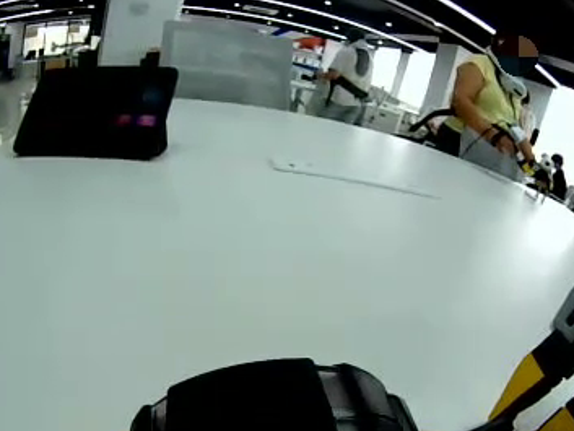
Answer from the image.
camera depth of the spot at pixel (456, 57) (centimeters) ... 556.4
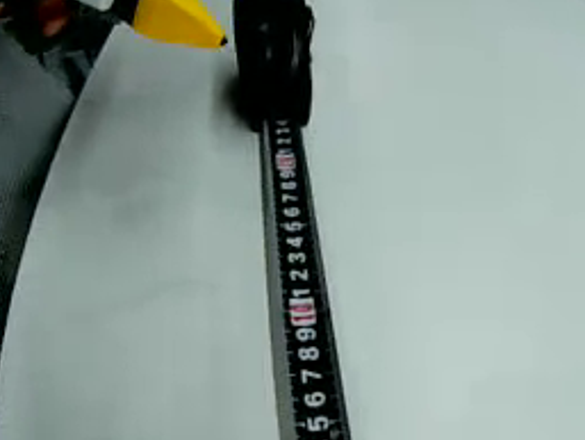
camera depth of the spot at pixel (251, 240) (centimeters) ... 24.6
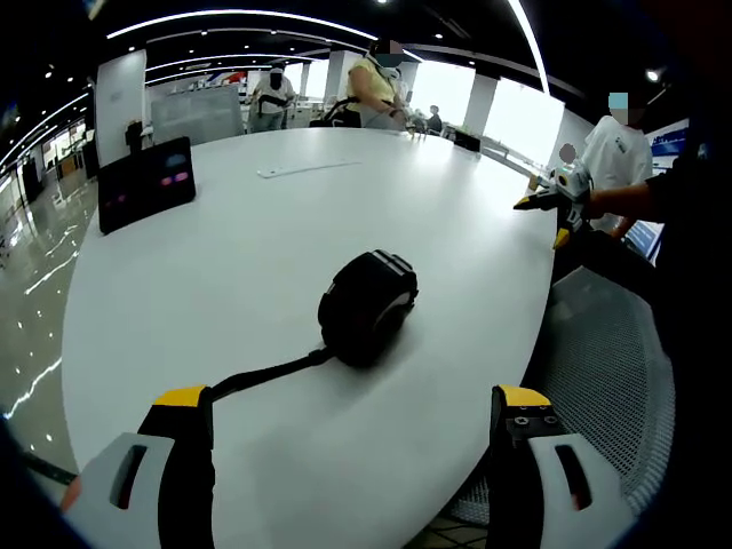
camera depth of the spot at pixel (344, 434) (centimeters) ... 16.0
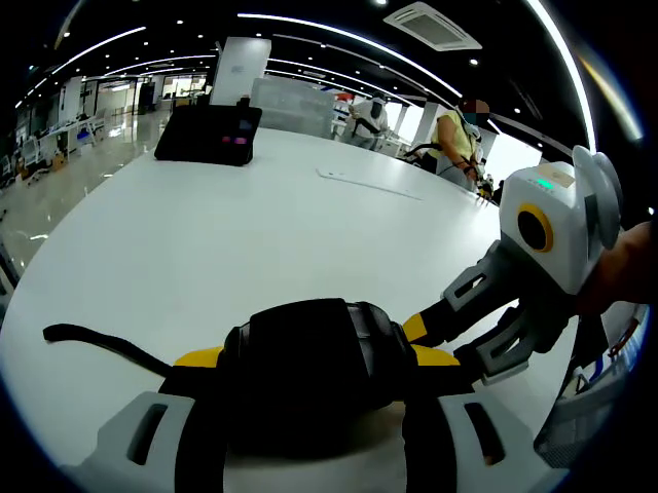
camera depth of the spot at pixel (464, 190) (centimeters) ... 120.6
